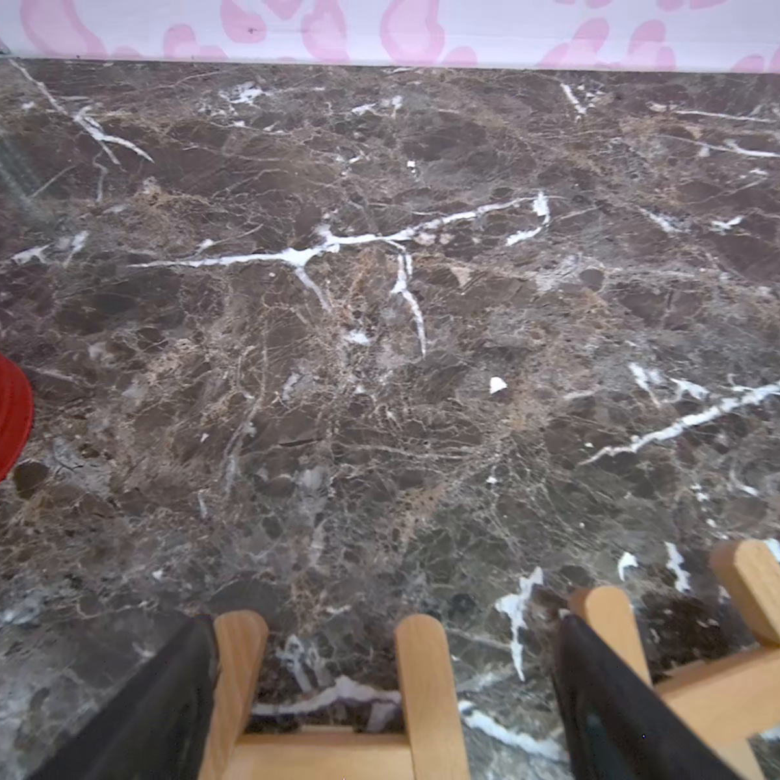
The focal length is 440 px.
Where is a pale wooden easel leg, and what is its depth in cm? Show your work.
Pixel: (426, 675)
Opposite edges: (401, 703), (456, 694)
Span in the image = sqrt((456 - 401)^2 + (703 - 694)^2) = 56 px
Real span ≈ 1.9 cm
Distance = focal length * real span / span in the image = 440 * 1.9 / 56 = 14.9 cm
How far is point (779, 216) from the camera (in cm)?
31.6
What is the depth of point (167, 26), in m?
0.37
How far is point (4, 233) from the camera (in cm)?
27.1
